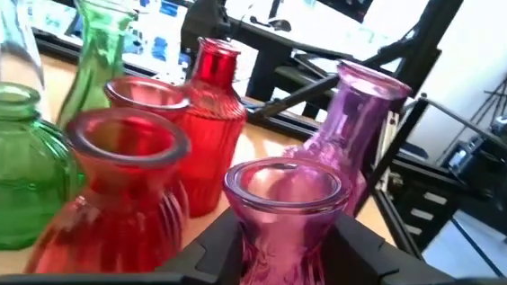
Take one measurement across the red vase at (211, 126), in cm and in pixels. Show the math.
True size ≈ 13.0 cm
Edge pixels: (201, 215), (222, 41)
Size in pixels = √((222 − 201)² + (215 − 41)²) = 175 px
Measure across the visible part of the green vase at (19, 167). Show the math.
True size ≈ 9.1 cm
Edge pixels: (19, 84), (19, 248)
Size in pixels = 248 − 84 = 164 px
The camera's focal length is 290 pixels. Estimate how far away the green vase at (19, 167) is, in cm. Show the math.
Distance = focal length × true size ÷ size in pixels = 290 × 9.1 ÷ 164 = 16.1 cm
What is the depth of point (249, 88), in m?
0.928
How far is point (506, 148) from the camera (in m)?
0.525
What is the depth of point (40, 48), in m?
0.552
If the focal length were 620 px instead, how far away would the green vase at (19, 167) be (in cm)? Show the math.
Distance = focal length × true size ÷ size in pixels = 620 × 9.1 ÷ 164 = 34.4 cm
